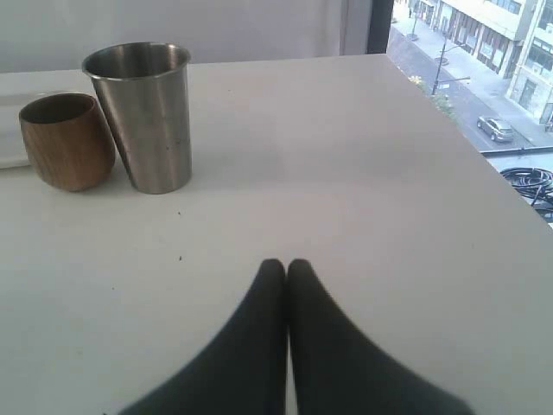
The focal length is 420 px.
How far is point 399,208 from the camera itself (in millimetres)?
405

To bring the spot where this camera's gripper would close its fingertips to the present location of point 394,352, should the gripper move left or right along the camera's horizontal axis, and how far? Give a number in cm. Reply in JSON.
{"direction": "right", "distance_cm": 7.6}

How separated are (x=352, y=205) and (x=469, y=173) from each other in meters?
0.148

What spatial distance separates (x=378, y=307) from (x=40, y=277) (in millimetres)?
254

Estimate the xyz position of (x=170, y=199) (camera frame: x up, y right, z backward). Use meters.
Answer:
(-0.010, -0.101, -0.411)

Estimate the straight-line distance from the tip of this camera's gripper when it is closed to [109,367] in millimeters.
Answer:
196

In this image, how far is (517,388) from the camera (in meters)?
0.261

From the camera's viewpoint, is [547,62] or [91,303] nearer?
[91,303]

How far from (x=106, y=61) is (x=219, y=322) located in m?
0.247

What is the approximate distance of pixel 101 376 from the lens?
0.262 meters

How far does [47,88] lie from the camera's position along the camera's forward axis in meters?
0.621

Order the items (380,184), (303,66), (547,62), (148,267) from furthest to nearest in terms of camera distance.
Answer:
(547,62)
(303,66)
(380,184)
(148,267)

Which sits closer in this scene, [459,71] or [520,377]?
[520,377]

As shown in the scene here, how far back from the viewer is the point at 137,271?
0.333m

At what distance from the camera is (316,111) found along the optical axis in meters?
0.578

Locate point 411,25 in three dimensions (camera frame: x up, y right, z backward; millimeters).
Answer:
(840, 701, -2211)

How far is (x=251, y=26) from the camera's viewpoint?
2.474 ft

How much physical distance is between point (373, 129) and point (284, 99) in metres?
0.141

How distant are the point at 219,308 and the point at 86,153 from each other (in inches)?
7.88

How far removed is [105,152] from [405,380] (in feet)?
1.311

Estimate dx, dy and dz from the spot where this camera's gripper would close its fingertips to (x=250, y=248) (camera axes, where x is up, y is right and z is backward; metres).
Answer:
(-0.016, -0.023, -0.236)

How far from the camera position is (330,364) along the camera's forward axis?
6.9cm

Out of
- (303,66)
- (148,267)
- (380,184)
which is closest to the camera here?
(148,267)

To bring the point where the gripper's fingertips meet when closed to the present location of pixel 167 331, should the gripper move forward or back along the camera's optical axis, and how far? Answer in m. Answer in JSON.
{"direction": "forward", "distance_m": 0.169}

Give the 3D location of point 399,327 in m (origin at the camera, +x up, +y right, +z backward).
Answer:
(-0.095, 0.085, -0.295)

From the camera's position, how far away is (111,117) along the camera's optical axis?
362 millimetres
